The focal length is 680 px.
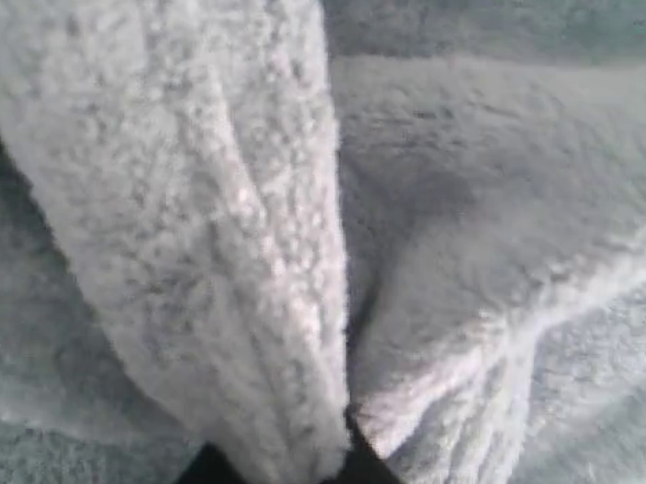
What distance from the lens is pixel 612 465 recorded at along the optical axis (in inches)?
6.15

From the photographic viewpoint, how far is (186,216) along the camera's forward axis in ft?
0.269

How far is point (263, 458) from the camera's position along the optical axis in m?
0.085

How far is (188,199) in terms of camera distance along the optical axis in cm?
8.2

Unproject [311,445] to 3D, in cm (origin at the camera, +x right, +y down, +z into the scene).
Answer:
(-0.1, 2.7, 9.0)

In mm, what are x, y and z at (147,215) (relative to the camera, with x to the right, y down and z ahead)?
(-21, -3, 81)

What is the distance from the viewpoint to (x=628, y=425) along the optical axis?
157 mm

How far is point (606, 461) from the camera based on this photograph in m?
0.157

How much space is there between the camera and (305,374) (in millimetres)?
87

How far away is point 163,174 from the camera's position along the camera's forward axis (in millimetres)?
80

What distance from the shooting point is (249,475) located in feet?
0.272
